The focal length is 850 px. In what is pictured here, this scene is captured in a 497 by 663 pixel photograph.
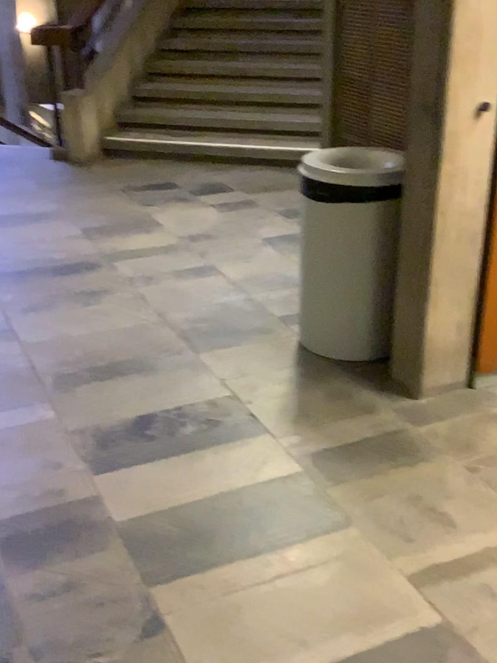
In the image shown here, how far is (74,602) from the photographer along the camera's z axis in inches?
80.7

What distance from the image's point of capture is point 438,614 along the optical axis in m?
1.99

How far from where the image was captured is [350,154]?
11.2ft

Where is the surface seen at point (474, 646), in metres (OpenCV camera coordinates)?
(0.51, 0.72, 1.89)

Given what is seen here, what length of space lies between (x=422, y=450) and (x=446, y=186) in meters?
0.84

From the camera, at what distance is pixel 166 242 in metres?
4.66

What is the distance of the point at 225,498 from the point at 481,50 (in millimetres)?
1527

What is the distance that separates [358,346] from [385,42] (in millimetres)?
1261

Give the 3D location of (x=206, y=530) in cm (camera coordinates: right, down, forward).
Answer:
(-12, 55, 231)

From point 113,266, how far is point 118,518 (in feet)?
7.04

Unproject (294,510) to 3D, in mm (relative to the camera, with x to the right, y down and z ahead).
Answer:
(130, 510, 2393)

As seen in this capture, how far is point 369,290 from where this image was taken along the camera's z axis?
3.13 metres

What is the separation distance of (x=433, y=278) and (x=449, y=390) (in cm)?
44

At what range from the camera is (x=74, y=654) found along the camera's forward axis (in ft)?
6.20

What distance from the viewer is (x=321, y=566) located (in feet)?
7.11

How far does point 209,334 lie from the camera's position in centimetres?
352

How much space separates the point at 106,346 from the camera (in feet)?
11.2
